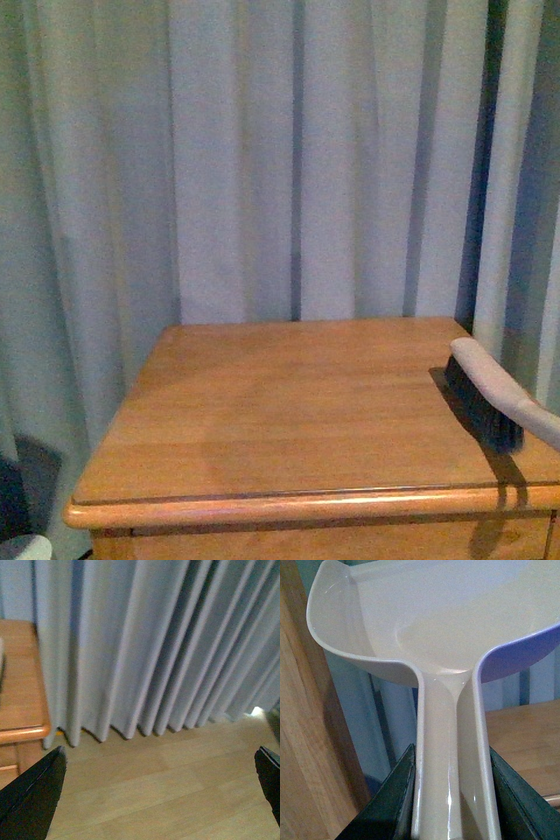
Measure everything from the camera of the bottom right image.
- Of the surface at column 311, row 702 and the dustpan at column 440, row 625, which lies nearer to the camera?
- The dustpan at column 440, row 625.
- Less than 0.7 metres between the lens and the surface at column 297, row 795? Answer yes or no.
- yes
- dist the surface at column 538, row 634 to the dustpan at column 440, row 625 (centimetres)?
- Somewhere around 11.8 centimetres.
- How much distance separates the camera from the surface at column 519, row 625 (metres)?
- Looks like 0.179 metres.
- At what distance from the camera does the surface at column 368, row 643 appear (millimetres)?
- The depth is 213 millimetres.
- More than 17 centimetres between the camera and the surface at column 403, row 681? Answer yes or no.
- no
